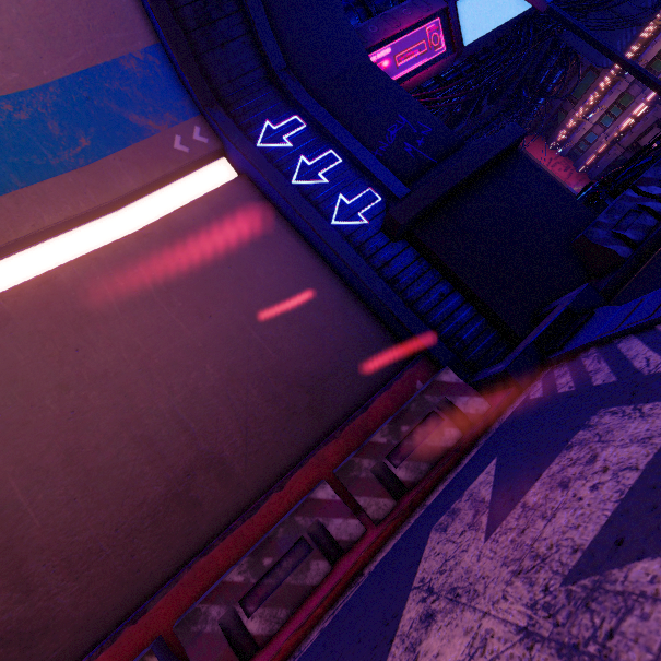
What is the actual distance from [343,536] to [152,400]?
431 centimetres

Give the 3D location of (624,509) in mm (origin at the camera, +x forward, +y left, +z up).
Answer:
(2180, -1835, -1118)

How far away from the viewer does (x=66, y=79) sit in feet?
23.8

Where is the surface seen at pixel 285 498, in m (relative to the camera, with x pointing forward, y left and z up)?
(5.97, 0.76, -2.84)

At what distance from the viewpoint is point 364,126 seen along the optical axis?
9124 millimetres

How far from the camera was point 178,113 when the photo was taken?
8.44 m

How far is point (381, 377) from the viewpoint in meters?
7.55

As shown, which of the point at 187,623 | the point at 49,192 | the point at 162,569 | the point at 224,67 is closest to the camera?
the point at 187,623

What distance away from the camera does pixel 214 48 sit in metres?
8.27

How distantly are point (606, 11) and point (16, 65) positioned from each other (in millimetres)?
35544

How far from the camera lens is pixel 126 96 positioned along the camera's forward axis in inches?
312

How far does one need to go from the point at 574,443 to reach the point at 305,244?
6.76 meters

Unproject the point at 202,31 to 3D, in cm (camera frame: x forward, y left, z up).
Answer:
(800, 295, 691)

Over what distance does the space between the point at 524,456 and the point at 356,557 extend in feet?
7.91

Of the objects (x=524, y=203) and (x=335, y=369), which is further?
(x=524, y=203)

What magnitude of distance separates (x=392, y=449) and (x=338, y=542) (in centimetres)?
146

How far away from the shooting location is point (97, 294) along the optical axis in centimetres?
736

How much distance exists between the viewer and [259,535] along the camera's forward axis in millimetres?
5691

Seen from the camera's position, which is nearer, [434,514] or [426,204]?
[434,514]

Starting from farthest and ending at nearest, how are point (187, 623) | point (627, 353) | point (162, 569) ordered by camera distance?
point (162, 569)
point (187, 623)
point (627, 353)

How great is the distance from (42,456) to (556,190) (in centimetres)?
1202

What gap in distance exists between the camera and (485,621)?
228 centimetres

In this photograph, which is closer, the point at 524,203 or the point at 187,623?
the point at 187,623
